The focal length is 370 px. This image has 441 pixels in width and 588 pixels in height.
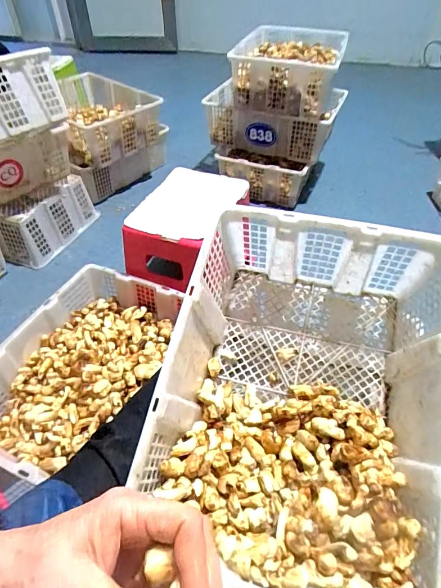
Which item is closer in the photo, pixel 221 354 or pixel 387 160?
pixel 221 354

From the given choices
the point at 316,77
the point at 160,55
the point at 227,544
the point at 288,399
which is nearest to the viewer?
the point at 227,544

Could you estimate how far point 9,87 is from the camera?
0.84 metres

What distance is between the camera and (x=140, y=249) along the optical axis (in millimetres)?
883

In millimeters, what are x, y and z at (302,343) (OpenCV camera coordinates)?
(140, 85, 632)

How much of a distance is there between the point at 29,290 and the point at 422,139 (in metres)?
1.75

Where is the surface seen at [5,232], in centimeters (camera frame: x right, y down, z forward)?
(-62.5, -17.9, 107.6)

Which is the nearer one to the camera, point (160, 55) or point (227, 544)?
point (227, 544)

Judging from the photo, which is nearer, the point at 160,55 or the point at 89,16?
the point at 89,16

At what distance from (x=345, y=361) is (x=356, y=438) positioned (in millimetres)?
154

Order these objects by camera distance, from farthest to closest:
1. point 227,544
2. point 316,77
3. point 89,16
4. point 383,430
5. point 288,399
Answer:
1. point 89,16
2. point 316,77
3. point 288,399
4. point 383,430
5. point 227,544

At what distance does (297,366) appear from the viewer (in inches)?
24.36

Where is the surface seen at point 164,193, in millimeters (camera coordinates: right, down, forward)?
(-137, -247, 910)

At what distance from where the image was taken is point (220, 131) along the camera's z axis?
1.33m

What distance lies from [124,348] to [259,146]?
866mm

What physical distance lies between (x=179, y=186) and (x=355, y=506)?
30.14 inches

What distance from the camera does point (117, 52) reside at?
214.9 centimetres

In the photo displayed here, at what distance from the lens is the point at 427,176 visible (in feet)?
5.76

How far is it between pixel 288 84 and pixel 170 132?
1.949 ft

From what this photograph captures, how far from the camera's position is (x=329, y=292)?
660 mm

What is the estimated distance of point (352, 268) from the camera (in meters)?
0.59

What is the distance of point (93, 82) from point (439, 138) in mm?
1482

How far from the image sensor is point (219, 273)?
24.00 inches
